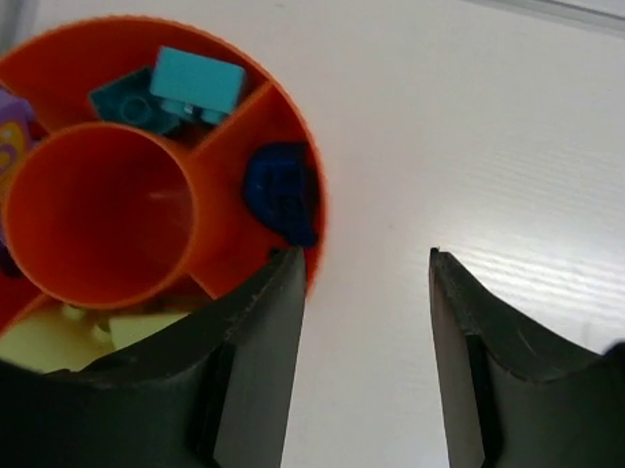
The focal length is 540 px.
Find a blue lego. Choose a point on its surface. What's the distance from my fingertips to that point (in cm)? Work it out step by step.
Where the fingertips would meet: pixel (364, 261), depth ≈ 14.9 cm
Blue lego: pixel (198, 86), depth ≈ 20.2 cm
Forward = object depth − fingertip depth = 20.2 − 14.9 = 5.3 cm
Right of the fingertips ≈ -6.6 cm
Down from the fingertips ≈ -6.0 cm
Straight-line distance = √(forward² + right² + down²) = √(5.3² + (-6.6)² + (-6.0)²) = 10.4 cm
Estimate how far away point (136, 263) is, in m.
0.24
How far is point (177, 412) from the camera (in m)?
0.06
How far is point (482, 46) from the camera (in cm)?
30.7
